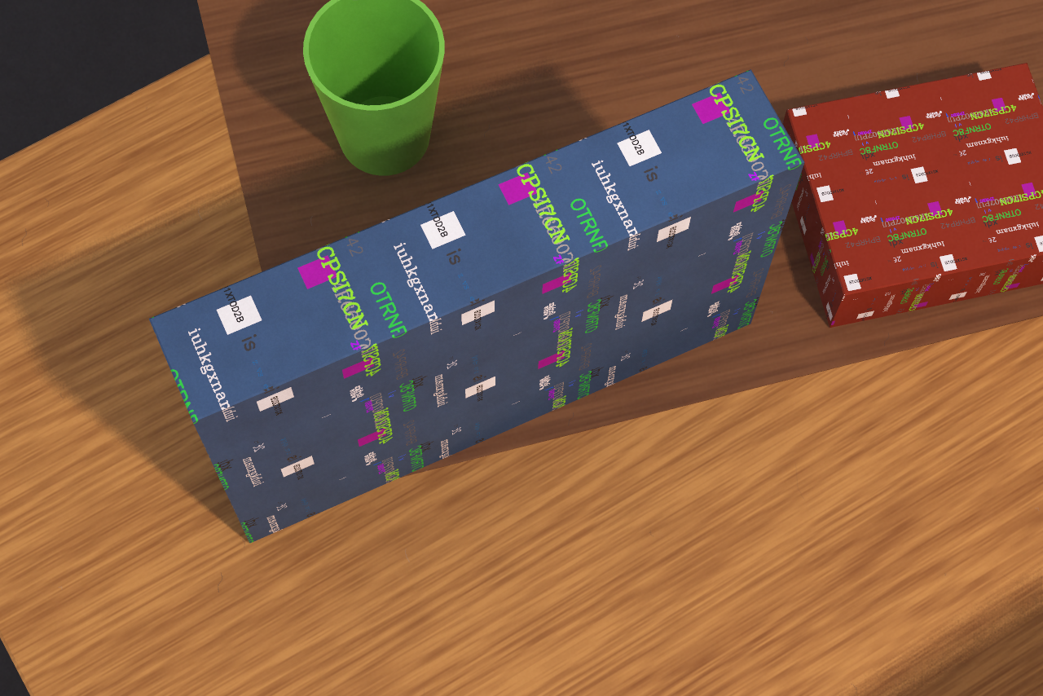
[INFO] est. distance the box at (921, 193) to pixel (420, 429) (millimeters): 313
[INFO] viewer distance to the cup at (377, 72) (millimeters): 1104
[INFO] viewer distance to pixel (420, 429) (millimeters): 985
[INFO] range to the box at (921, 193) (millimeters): 1056
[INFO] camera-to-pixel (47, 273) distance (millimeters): 1087
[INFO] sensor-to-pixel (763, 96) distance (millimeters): 899
